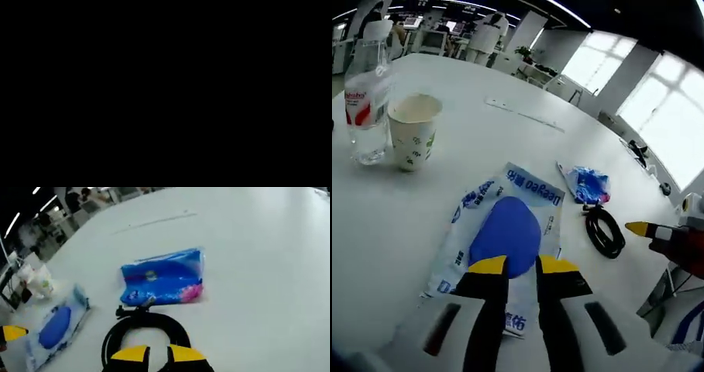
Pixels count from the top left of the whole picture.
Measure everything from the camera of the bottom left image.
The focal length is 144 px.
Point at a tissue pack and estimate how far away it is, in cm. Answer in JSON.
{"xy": [161, 276], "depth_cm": 22.7}
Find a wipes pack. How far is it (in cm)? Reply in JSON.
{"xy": [56, 325], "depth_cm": 22.3}
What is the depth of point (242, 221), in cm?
28.5
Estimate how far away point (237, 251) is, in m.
0.22
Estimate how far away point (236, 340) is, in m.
0.13
